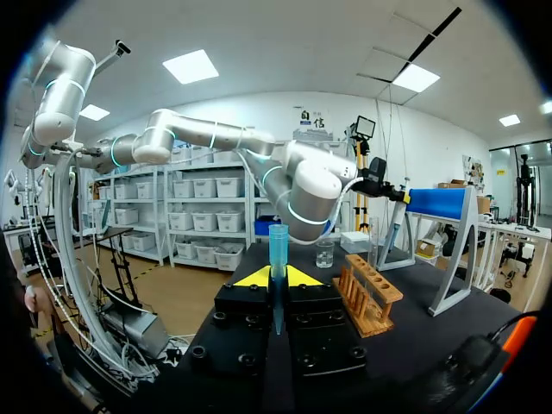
Depth reading at the spot at x=356, y=86? Report lengths in feet.
Answer:
7.2
dist the spot at x=356, y=86 to the spot at x=347, y=203? Report lengths in feet.
Answer:
5.9
Which of these two is further from the camera: the spot at x=351, y=148, the spot at x=134, y=119?
Answer:
spot at x=134, y=119
Which sits in front relative to the camera, the spot at x=347, y=203 or the spot at x=332, y=169?
Answer:
spot at x=332, y=169
